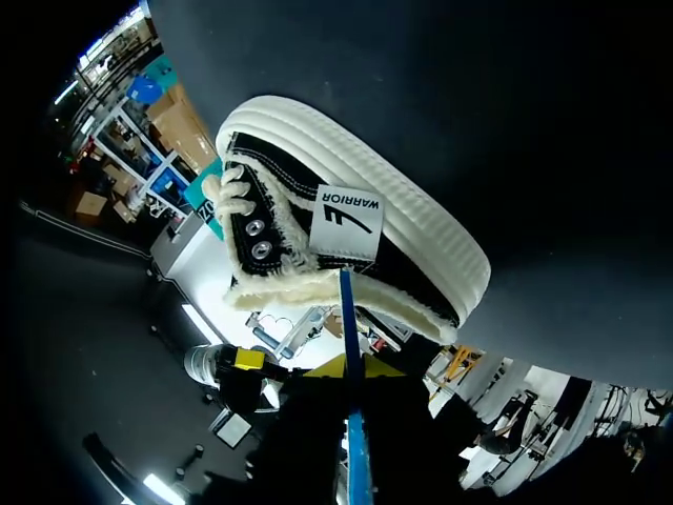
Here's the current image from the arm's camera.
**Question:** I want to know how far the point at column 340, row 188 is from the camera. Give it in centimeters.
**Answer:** 10.8

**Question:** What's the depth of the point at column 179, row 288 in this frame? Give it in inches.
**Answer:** 115.2

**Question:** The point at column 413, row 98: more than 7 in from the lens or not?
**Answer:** No.

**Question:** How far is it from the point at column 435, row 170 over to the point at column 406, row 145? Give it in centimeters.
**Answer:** 1.9

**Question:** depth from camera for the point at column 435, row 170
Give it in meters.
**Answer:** 0.094

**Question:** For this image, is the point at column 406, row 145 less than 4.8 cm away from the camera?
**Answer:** No.

